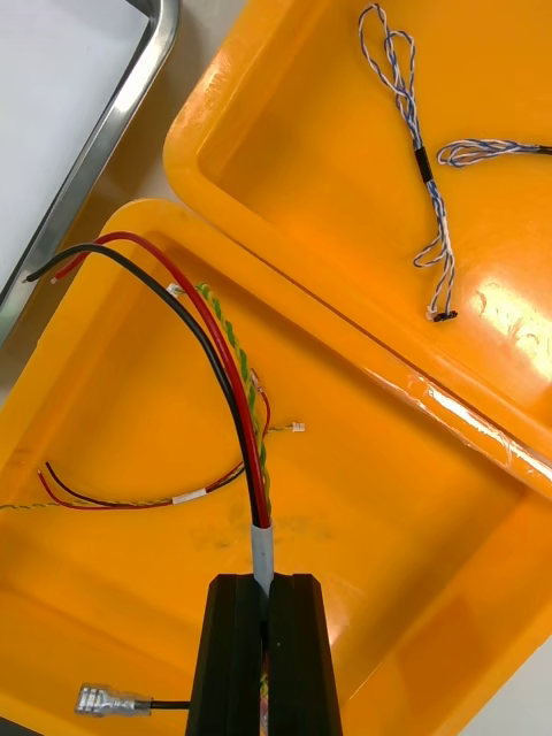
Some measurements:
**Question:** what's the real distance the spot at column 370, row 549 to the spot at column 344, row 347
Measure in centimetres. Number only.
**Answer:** 17.9

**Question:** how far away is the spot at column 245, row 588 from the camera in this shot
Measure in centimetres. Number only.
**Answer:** 9.8

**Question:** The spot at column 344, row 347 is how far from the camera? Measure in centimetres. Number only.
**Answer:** 22.7

